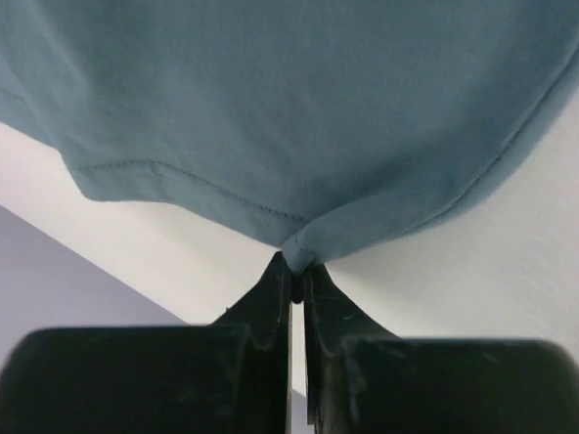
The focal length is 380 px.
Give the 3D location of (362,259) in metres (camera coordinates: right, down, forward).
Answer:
(0.026, 0.015, 0.134)

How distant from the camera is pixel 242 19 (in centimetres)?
8.6

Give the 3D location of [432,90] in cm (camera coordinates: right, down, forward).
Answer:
(3.1, -2.7, 8.1)

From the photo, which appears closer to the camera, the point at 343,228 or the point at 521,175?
the point at 521,175

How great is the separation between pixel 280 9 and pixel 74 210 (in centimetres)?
19.3

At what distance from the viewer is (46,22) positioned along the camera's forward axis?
10.9cm

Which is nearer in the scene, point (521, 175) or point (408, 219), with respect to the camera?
point (521, 175)

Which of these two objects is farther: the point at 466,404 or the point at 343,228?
the point at 343,228

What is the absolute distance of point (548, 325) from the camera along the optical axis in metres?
0.12

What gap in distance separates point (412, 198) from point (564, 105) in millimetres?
40

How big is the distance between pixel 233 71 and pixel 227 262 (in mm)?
107

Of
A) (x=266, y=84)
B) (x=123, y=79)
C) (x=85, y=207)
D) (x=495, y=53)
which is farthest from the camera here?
(x=85, y=207)

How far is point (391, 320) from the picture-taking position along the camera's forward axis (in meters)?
0.16

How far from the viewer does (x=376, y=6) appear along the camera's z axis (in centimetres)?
7.2

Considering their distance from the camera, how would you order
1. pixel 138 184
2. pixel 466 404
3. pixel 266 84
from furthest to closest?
pixel 138 184
pixel 266 84
pixel 466 404

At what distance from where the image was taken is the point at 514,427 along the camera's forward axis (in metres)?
0.03

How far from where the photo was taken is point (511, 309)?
0.390ft

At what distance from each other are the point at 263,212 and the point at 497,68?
86 mm

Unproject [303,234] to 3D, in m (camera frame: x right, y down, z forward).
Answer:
(0.005, 0.006, 0.125)

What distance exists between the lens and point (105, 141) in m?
0.14

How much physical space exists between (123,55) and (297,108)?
0.181 feet

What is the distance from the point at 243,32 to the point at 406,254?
0.264ft

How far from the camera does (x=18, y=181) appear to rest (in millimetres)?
229
